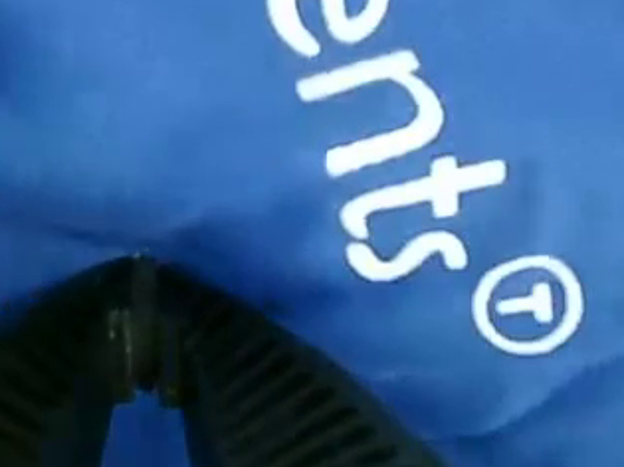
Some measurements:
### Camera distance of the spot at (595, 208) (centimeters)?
14.0 centimetres

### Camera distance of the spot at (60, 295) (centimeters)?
11.8 centimetres

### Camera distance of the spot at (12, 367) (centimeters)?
10.2 centimetres

